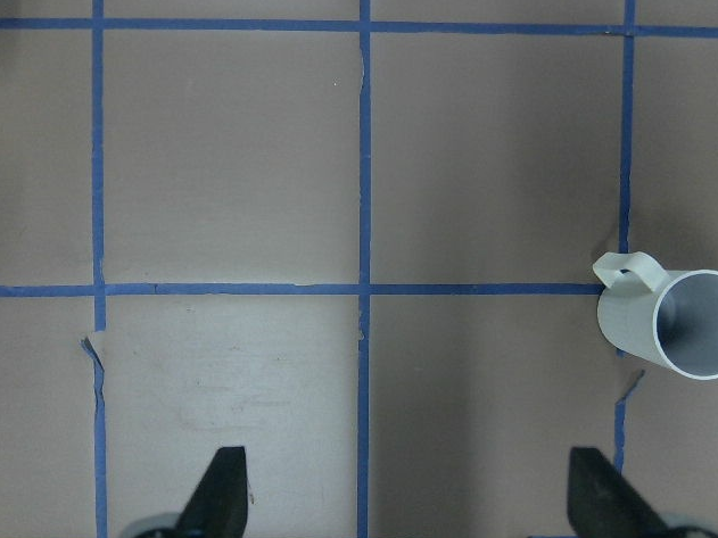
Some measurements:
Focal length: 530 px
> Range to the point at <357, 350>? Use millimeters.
Close to 488 millimeters.
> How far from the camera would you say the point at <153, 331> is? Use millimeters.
484 millimeters from the camera.
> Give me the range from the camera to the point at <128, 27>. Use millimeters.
Roughly 474 millimeters from the viewpoint.
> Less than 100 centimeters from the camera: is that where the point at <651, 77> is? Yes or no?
Yes
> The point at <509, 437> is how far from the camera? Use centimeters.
The depth is 49.3 centimeters.
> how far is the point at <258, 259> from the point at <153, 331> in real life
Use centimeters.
Roughly 11.7 centimeters.
